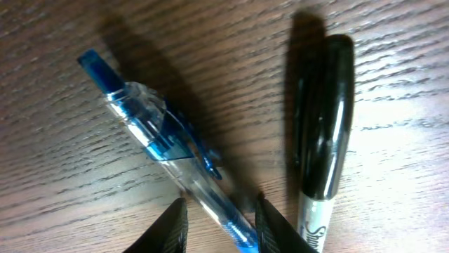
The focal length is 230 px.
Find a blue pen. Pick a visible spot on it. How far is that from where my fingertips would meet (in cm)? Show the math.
Where the fingertips would meet: pixel (221, 209), depth ≈ 9.5 cm
Blue pen: pixel (158, 126), depth ≈ 6.2 cm
Forward = object depth - fingertip depth = 6.2 - 9.5 = -3.3 cm
Right of the fingertips ≈ -1.7 cm
Down from the fingertips ≈ -3.5 cm
Straight-line distance = √(forward² + right² + down²) = √((-3.3)² + (-1.7)² + (-3.5)²) = 5.1 cm
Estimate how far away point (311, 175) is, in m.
0.071
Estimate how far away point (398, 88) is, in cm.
6.6
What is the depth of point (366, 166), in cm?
8.4
